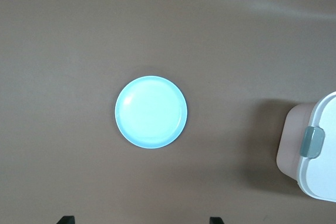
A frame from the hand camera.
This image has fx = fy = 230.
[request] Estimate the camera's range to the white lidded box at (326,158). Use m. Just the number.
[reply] 0.477
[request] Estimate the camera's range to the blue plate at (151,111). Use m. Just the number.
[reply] 0.599
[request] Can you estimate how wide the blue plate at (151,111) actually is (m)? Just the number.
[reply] 0.189
